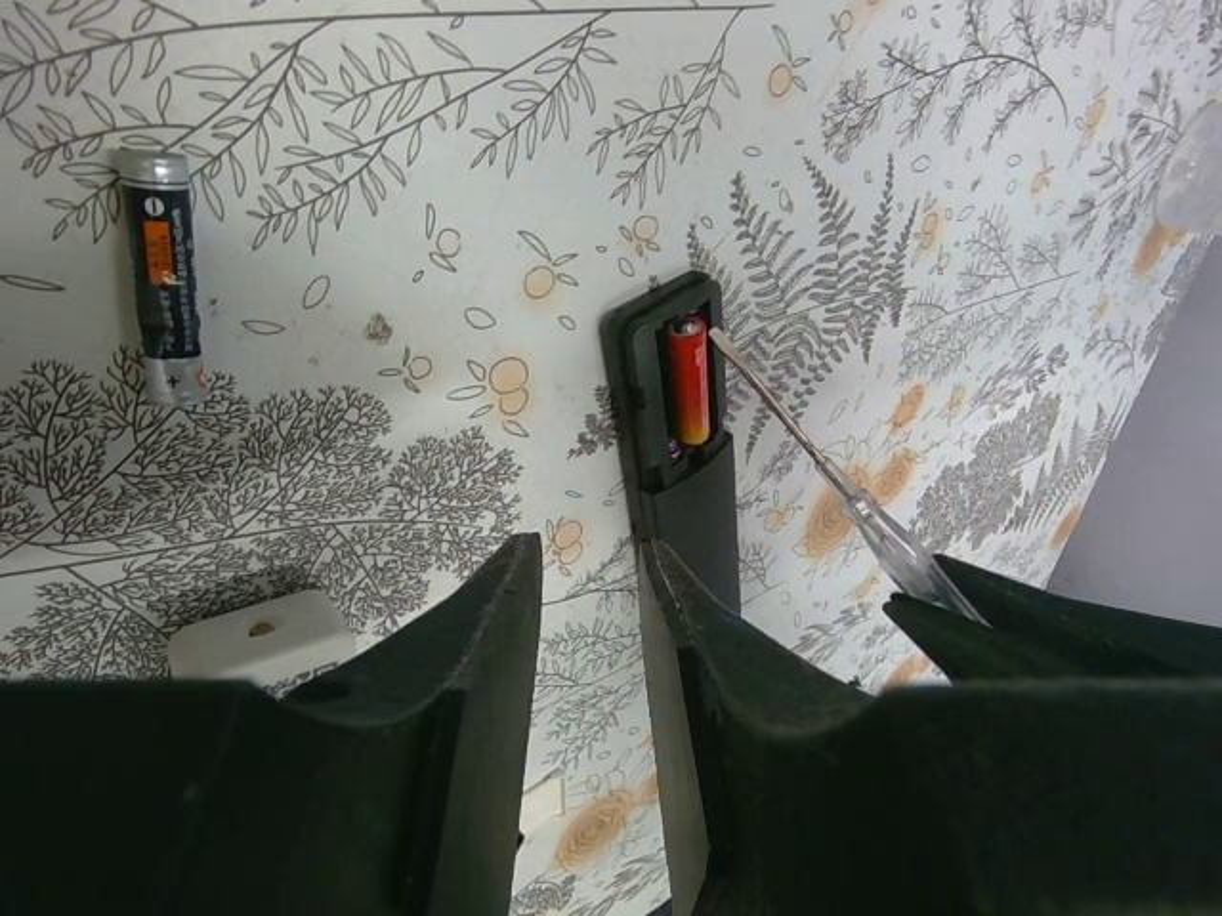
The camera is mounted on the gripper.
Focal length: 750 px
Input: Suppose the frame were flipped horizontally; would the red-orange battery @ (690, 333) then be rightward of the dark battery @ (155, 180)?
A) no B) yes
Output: A) no
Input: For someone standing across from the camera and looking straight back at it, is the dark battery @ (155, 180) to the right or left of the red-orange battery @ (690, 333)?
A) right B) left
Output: A) right
